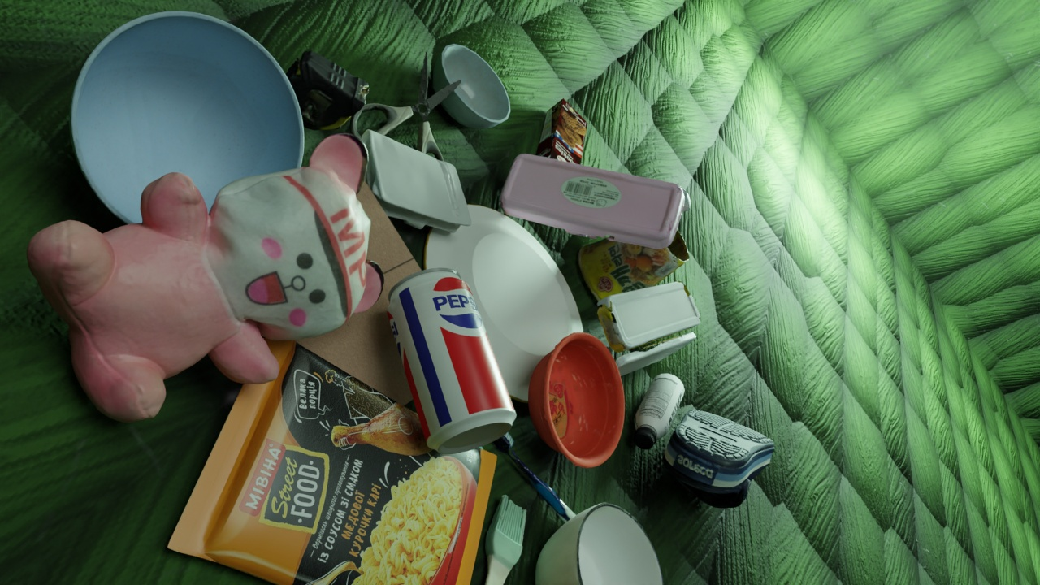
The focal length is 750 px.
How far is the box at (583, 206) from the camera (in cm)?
86.0
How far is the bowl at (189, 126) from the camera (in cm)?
51.5
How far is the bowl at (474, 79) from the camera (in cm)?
87.0
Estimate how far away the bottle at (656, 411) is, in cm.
85.8
